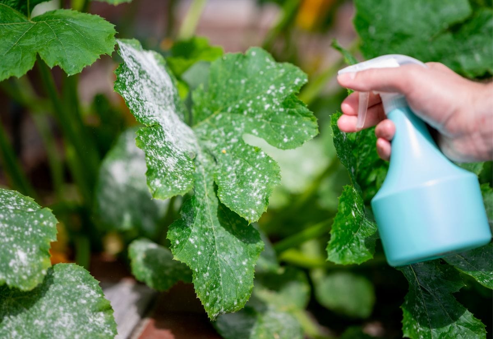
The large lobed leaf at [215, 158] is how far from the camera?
596 millimeters.
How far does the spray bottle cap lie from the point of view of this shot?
503 millimeters.
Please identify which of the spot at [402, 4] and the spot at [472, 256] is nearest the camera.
The spot at [472, 256].
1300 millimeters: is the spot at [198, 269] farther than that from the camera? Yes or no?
No.
